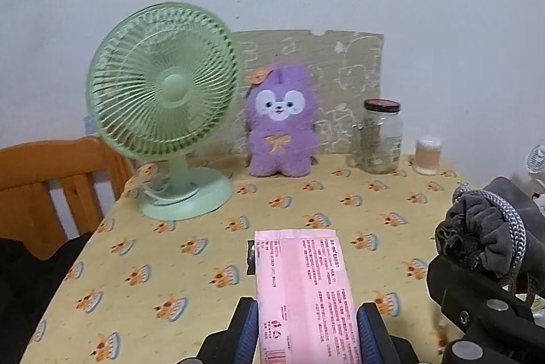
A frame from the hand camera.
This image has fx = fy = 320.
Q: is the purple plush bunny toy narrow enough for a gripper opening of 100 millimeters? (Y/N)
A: N
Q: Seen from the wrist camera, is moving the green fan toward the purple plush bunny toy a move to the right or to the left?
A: right
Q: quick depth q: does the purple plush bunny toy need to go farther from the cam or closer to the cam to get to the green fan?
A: closer
